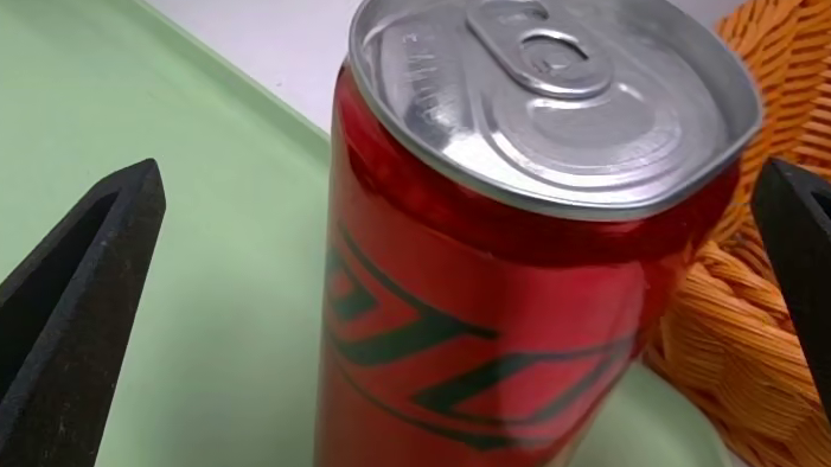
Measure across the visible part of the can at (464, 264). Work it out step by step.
True size ≈ 5.2 cm
Edge pixels: (331, 184), (628, 363)
Apparent size = √((628 − 331)² + (363 − 184)²) = 347 px
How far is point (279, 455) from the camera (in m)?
0.216
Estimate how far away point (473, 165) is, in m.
0.091
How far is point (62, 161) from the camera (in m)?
0.280
